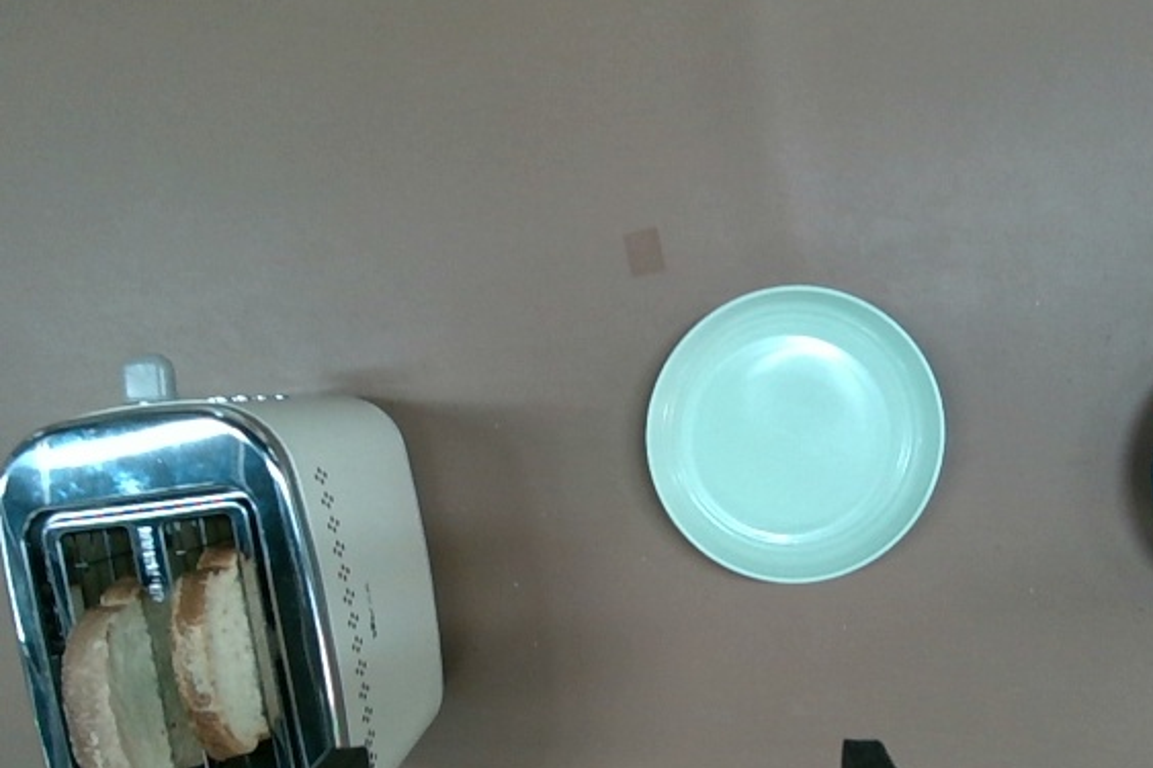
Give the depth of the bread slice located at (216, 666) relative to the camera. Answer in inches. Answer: ~14.0 in.
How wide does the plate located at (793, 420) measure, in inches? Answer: ~7.8 in.
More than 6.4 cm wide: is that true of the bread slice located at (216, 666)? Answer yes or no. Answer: No.
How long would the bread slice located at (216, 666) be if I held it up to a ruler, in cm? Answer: ~9.0 cm.
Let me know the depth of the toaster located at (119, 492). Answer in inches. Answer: ~14.9 in.
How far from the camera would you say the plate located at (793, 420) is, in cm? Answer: ~54.6 cm.
